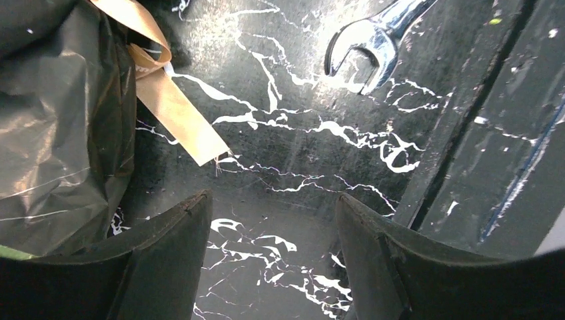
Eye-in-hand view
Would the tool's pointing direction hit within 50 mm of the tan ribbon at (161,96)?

No

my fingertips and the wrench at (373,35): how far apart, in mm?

132 mm

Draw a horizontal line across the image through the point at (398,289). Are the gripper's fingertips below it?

No

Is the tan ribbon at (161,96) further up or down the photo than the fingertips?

Up

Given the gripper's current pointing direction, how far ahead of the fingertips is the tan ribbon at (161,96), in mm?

81 mm

